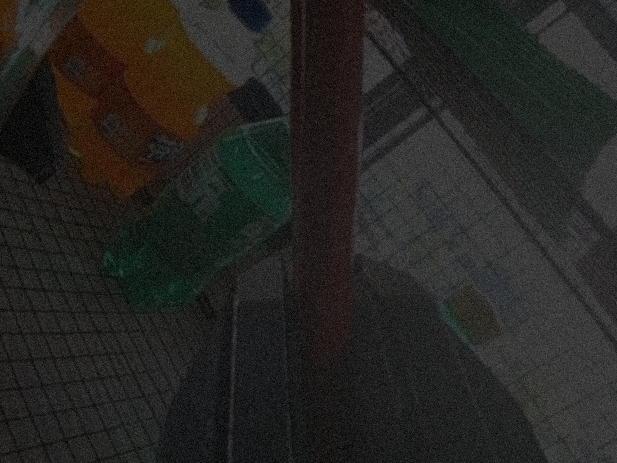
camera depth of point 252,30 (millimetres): 347
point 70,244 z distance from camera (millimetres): 325
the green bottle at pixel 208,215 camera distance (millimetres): 310
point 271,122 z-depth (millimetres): 323
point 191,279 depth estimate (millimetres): 329
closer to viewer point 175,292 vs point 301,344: point 301,344
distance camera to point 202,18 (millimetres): 351
